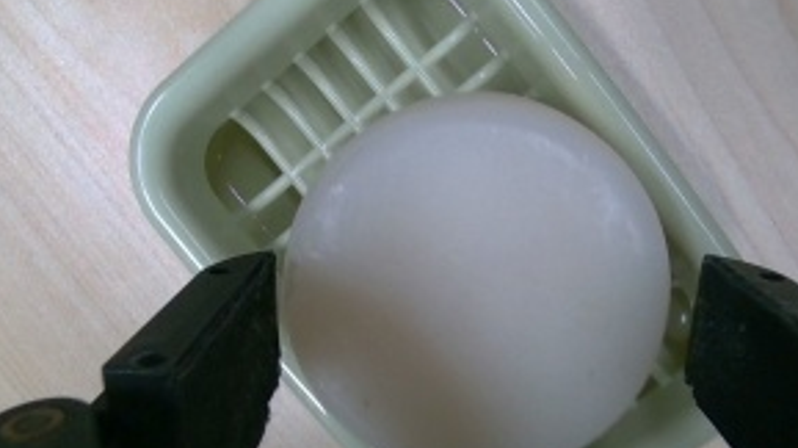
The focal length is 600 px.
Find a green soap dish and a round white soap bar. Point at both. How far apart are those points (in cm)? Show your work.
Green soap dish: pixel (407, 15), depth ≈ 12.9 cm
Round white soap bar: pixel (476, 291), depth ≈ 9.4 cm
Gap across the image ≈ 5.8 cm
Depth gap = 12.9 − 9.4 = 3.5 cm
Straight-line distance = √(gap across the image² + depth gap²) = √(5.8² + 3.5²) = 6.8 cm
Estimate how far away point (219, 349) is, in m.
0.072
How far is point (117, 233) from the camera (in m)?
0.150
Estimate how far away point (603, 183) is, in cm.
9.3
